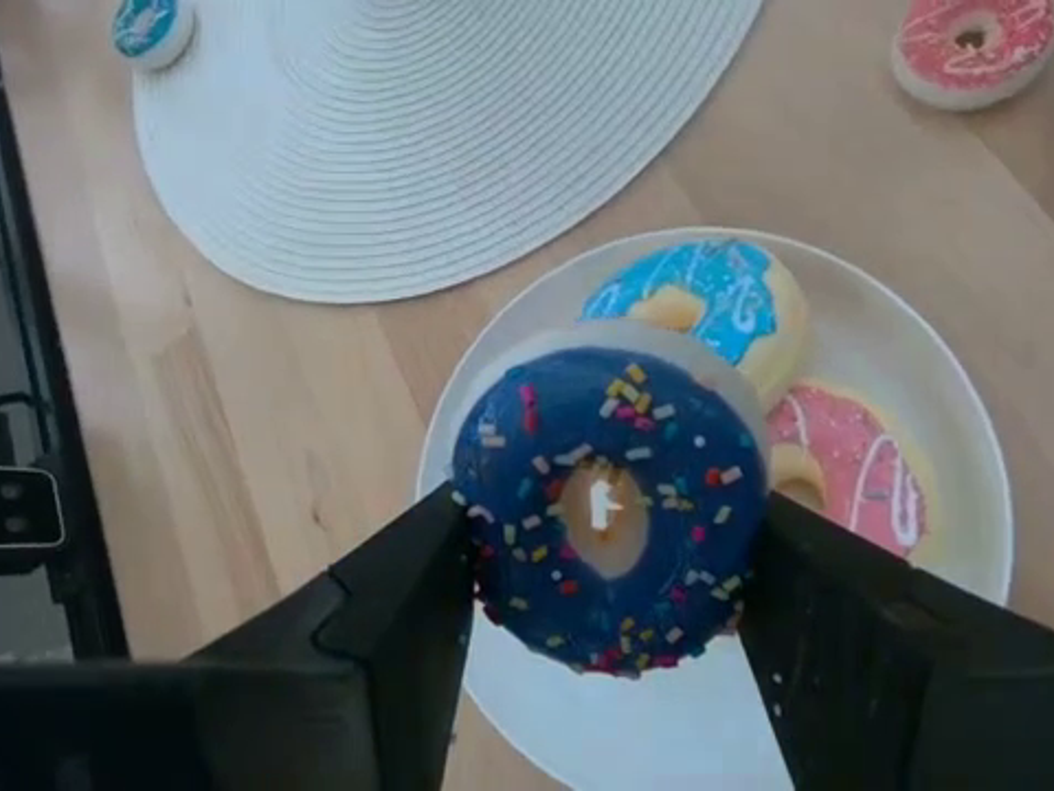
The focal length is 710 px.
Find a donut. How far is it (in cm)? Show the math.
Position in the image: (607, 473)
Opposite edges: (609, 324), (609, 673)
Apparent size = 673 - 324 = 349 px
Actual size: about 4.5 cm
Distance from the camera = focal length * actual size / apparent size = 710 * 4.5 / 349 = 9.2 cm
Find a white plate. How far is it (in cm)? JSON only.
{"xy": [662, 732], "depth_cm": 23.7}
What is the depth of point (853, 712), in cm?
7.3
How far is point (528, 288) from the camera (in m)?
0.274
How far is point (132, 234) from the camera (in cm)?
40.1
